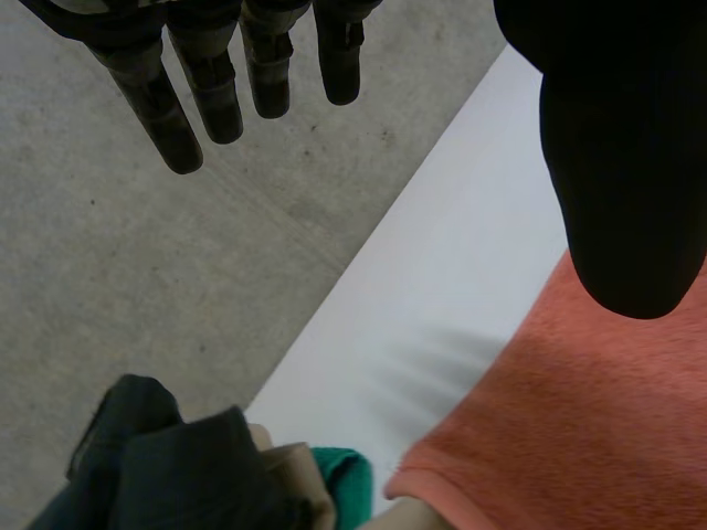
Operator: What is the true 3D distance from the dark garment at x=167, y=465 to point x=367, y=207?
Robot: About 53.5 centimetres, straight-line.
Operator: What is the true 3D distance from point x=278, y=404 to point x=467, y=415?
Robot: About 31.3 centimetres, straight-line.
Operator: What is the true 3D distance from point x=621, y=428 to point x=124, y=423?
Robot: About 24.5 centimetres, straight-line.
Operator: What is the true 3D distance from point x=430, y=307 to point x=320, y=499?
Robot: About 18.3 centimetres, straight-line.
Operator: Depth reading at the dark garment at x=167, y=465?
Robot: Its depth is about 18.0 centimetres.
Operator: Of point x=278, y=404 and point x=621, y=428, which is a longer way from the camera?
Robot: The farther one is point x=278, y=404.
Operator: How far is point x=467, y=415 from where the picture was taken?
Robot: 26.6 centimetres or so.
